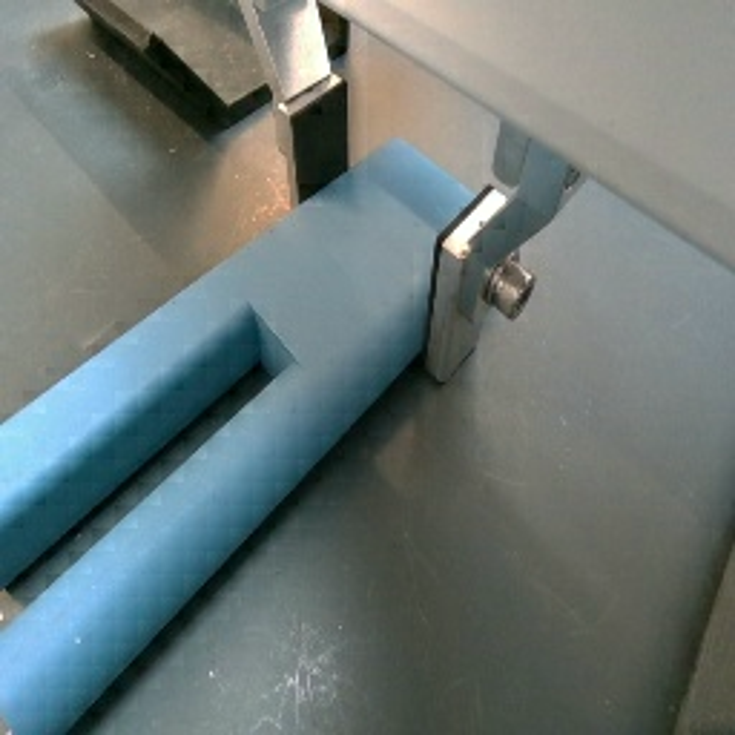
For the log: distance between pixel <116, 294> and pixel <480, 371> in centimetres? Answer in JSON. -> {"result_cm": 12.1}
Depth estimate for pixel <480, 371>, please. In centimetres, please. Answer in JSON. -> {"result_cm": 13.8}
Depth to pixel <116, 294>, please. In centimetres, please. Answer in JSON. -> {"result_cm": 14.9}
